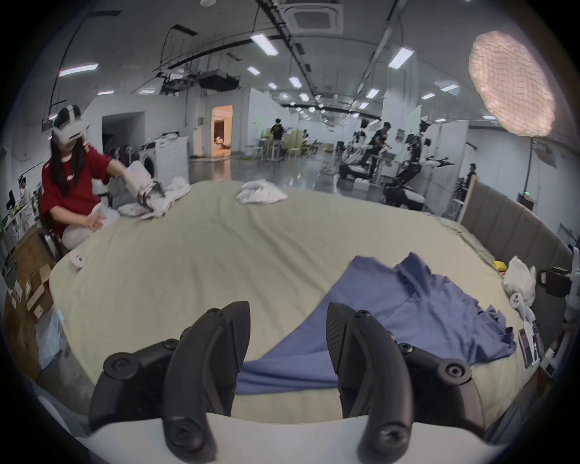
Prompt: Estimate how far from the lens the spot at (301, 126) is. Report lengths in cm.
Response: about 591.3 cm

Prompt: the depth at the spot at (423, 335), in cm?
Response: about 23.9 cm

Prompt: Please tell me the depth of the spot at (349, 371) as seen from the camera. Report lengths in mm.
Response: about 65 mm

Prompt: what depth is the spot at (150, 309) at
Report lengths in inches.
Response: about 9.6 in

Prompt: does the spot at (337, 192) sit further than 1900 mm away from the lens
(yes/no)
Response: yes

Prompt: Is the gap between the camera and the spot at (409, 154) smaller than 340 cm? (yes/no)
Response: yes

